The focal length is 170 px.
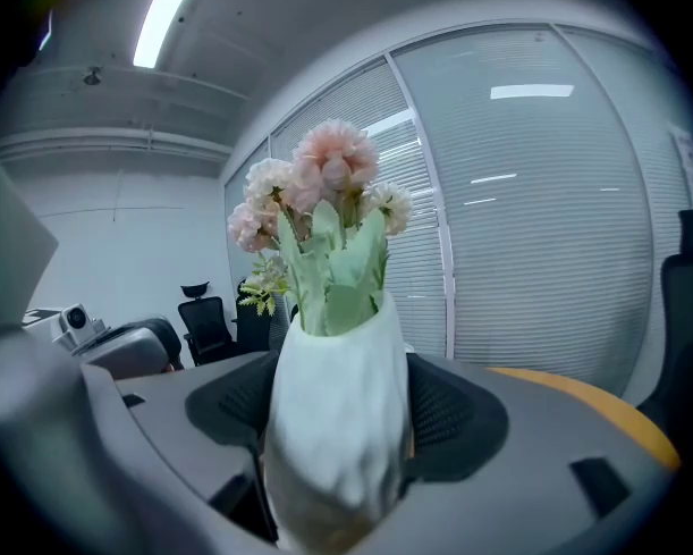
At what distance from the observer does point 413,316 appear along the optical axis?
76.6cm

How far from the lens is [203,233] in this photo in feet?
5.462

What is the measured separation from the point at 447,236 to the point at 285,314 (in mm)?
1194

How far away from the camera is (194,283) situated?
5.210 feet

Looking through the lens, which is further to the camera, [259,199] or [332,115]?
[332,115]

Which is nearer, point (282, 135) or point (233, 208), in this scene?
point (282, 135)

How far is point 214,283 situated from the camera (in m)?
1.746

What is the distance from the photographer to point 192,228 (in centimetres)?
157.7

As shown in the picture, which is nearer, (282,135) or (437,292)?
(437,292)

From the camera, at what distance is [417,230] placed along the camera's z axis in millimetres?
697

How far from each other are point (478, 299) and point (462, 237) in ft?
0.843

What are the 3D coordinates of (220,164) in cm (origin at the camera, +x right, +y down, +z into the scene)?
(-173.2, -155.1, 175.4)

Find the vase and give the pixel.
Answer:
(337, 405)

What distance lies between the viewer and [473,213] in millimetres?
557

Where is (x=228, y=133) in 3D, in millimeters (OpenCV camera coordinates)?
(-1576, -1917, 1574)

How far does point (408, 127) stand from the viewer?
61.2 centimetres

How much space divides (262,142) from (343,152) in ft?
5.695

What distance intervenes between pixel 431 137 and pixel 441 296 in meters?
0.698
